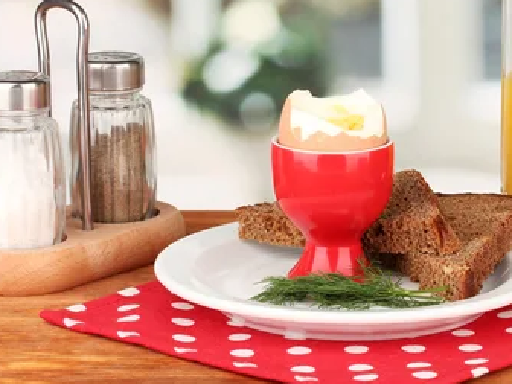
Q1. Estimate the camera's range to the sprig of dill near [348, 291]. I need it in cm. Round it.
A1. 96 cm from the camera.

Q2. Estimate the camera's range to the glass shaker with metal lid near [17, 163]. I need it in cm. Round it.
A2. 101 cm from the camera.

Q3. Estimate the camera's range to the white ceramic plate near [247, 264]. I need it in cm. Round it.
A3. 103 cm from the camera.

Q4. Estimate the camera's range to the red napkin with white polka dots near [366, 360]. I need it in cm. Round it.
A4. 91 cm from the camera.

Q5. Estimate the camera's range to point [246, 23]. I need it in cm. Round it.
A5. 140 cm from the camera.

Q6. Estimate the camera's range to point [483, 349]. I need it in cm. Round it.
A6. 92 cm from the camera.

